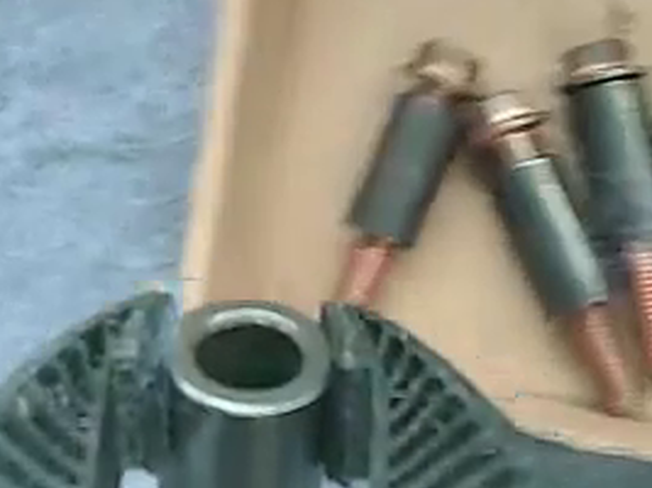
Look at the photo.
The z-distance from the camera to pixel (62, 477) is 0.101 metres.
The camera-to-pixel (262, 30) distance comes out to 0.248 metres.
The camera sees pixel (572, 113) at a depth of 0.251 metres.
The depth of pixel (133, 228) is 0.278 metres.
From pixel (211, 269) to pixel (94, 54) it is 0.080 metres.
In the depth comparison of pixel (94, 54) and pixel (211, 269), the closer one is pixel (211, 269).
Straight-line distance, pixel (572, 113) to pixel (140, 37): 0.112 metres.
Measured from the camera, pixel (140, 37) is 0.282 metres away.
